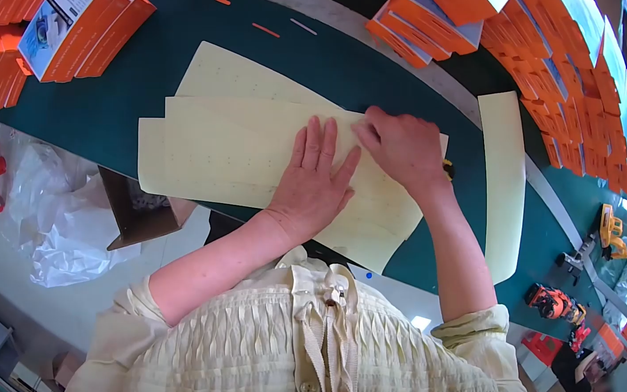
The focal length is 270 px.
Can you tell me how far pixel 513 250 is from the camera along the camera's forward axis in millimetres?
468

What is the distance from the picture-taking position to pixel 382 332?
176 mm

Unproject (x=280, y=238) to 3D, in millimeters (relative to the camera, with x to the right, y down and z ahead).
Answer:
(-37, 47, 300)

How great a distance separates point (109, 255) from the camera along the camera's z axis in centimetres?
87.8

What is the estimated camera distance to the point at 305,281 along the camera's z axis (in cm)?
22.9

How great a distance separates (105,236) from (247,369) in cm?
102.3

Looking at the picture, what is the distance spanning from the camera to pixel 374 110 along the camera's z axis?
0.319 m

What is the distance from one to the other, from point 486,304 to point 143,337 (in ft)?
1.177

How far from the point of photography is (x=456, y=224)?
273 mm

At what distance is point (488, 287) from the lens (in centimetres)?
26.0

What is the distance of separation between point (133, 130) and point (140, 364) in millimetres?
312

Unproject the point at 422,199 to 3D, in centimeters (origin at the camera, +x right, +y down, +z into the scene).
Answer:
(12.2, 0.1, 28.7)

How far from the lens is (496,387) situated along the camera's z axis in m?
0.123

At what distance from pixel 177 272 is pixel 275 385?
0.177 meters

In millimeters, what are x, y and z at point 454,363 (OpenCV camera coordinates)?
(104, 115, 147)

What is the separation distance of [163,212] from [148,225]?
0.278ft

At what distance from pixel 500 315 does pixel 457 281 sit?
0.238 feet

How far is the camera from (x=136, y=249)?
3.731 feet
